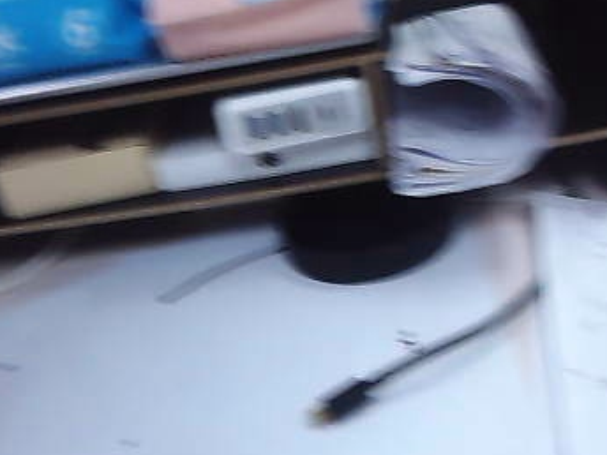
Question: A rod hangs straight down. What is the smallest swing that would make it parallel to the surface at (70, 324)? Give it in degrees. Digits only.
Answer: 89

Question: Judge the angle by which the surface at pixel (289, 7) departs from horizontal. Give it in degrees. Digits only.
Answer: 77

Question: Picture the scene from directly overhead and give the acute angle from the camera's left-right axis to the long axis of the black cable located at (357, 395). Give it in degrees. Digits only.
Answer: 30

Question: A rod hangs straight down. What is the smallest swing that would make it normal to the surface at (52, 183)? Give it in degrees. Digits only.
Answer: 89

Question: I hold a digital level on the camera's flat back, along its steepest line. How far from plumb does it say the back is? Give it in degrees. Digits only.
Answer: 29

